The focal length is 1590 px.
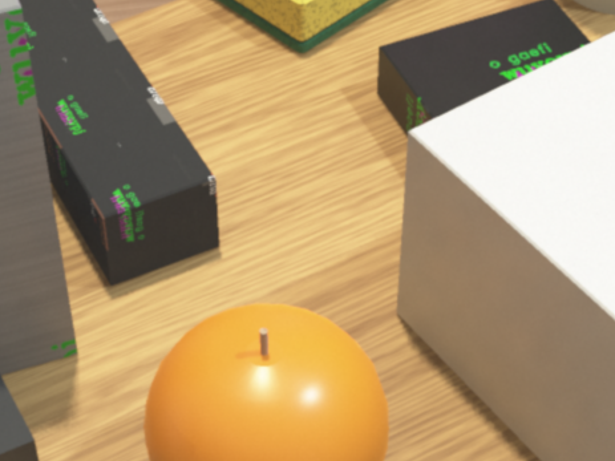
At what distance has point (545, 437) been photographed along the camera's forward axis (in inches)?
21.12

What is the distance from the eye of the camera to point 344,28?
0.711 metres

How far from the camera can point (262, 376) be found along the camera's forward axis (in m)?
0.480

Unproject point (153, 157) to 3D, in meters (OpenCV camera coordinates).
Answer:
(-0.058, -0.028, 0.597)

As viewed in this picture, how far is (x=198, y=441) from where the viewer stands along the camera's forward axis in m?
0.478

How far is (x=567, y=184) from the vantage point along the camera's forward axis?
1.671ft

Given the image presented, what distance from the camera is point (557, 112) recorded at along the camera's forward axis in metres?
0.533

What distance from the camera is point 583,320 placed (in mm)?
485

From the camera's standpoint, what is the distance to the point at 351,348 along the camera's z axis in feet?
1.641

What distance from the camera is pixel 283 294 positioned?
0.600 m

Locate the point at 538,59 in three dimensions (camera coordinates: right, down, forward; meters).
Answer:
(0.094, -0.070, 0.654)
